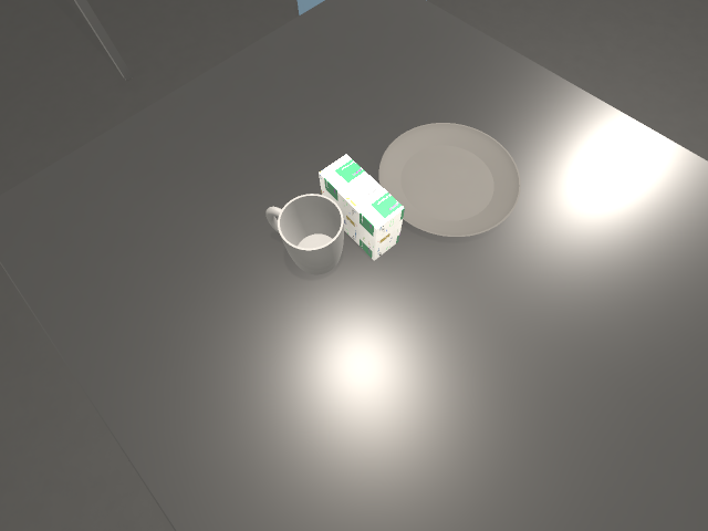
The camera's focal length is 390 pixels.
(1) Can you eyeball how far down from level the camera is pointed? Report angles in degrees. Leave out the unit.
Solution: 65
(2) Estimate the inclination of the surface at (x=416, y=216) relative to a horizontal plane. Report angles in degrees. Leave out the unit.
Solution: 21
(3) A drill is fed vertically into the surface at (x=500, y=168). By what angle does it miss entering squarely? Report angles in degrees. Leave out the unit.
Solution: 22
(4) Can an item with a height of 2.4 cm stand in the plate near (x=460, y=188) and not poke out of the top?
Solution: No.
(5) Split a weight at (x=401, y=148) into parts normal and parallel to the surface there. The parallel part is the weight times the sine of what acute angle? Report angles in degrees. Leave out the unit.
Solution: 23
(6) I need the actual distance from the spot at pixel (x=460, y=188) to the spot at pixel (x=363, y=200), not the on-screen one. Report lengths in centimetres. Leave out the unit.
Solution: 16.8
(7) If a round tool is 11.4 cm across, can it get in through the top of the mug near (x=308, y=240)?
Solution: No.
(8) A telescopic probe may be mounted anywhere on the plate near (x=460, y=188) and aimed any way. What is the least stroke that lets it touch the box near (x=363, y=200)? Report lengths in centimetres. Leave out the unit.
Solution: 1.9
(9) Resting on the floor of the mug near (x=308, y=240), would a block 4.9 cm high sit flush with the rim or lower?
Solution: Yes.
